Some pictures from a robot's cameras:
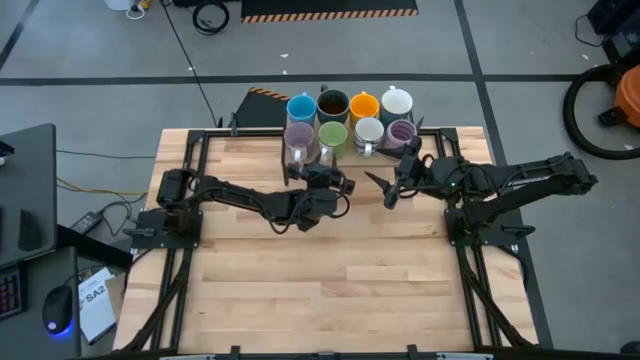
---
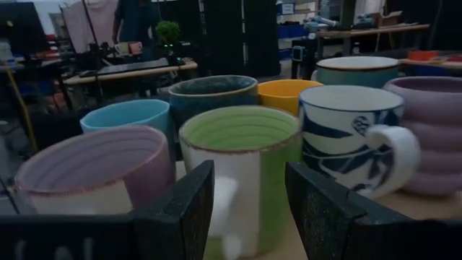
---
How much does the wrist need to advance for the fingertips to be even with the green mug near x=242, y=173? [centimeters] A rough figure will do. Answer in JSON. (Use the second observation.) {"result_cm": 3}
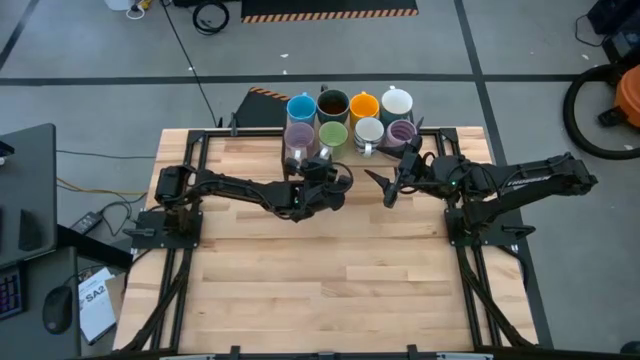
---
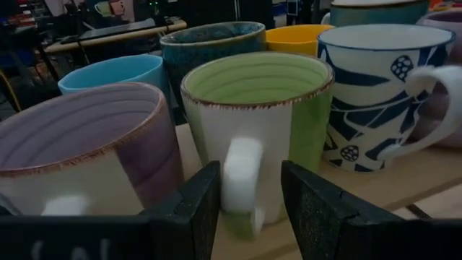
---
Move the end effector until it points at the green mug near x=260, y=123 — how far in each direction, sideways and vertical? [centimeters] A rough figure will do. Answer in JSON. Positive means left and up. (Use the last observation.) {"left_cm": 0, "up_cm": 2}
